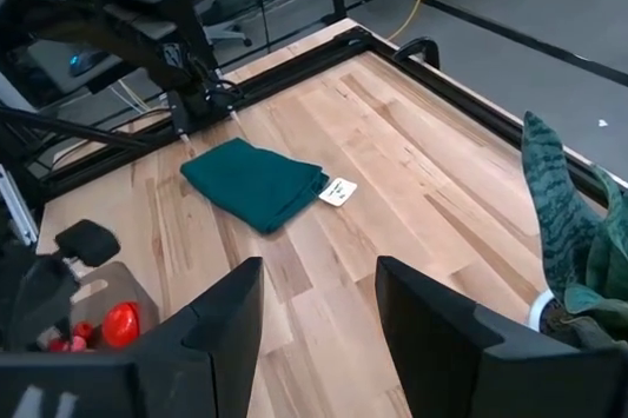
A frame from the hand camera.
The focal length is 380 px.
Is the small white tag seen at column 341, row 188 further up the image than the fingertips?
yes
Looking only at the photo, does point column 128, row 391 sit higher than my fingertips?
no
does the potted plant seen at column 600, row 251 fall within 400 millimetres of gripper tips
yes
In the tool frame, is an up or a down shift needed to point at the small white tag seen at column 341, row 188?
down
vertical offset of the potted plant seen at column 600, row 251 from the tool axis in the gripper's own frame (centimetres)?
5.3 centimetres down
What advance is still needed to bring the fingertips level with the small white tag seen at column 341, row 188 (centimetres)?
about 42.1 centimetres
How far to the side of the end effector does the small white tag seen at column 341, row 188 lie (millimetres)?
62 millimetres to the right
